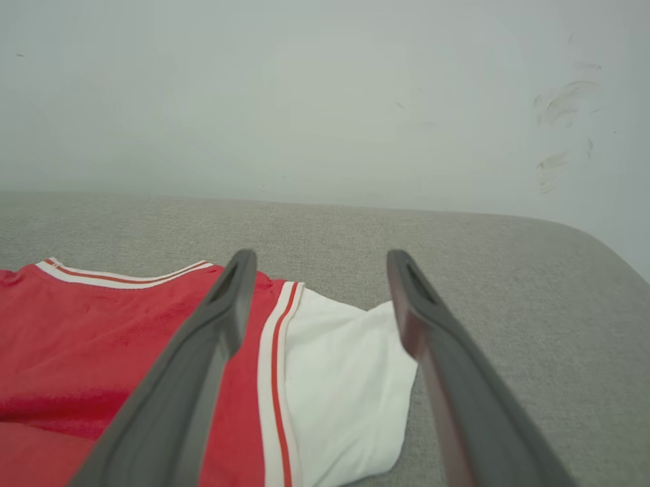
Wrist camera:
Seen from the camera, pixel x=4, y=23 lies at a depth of 0.46m.
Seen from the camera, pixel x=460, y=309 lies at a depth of 0.28m.
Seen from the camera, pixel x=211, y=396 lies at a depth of 0.07m.
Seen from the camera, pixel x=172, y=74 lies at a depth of 0.49m.
